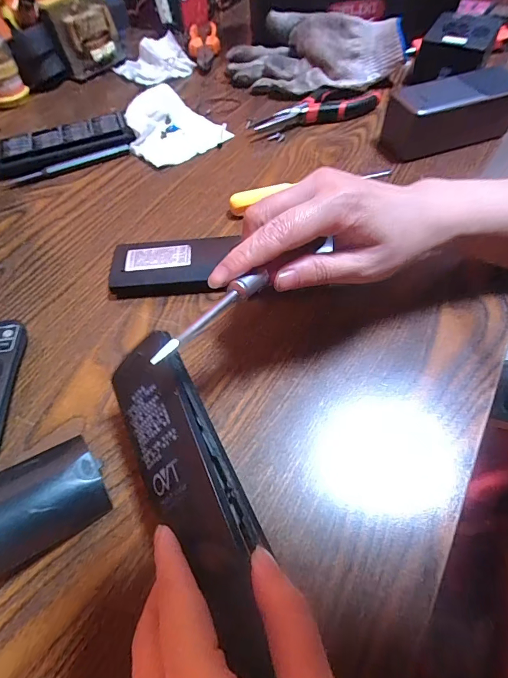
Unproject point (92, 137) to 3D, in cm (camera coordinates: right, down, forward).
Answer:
(-18.2, -22.7, 40.6)

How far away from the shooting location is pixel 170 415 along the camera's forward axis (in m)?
0.177

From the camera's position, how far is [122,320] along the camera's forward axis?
28.9 cm

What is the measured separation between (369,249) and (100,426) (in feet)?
0.655

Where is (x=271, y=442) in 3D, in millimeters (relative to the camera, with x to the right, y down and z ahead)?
(11, 66, 234)

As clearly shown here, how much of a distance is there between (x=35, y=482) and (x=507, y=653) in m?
0.361

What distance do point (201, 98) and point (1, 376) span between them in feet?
1.371

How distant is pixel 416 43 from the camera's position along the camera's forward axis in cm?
50.1

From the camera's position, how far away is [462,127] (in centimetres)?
37.3

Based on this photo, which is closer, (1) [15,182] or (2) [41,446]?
(2) [41,446]

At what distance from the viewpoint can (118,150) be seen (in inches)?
15.89

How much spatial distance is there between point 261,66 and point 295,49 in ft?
0.158

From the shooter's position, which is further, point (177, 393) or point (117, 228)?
point (117, 228)

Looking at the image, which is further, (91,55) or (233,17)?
(233,17)

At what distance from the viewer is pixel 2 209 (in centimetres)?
36.1

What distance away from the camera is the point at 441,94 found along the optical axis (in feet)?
1.193

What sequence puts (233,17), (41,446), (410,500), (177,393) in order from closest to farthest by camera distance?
(177,393) < (410,500) < (41,446) < (233,17)

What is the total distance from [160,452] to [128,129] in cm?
37.9

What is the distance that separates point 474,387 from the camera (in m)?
0.250

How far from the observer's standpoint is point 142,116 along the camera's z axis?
413mm

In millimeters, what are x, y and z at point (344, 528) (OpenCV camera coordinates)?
(50, 106, 208)

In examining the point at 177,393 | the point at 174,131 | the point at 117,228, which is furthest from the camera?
the point at 174,131

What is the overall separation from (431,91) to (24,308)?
432mm
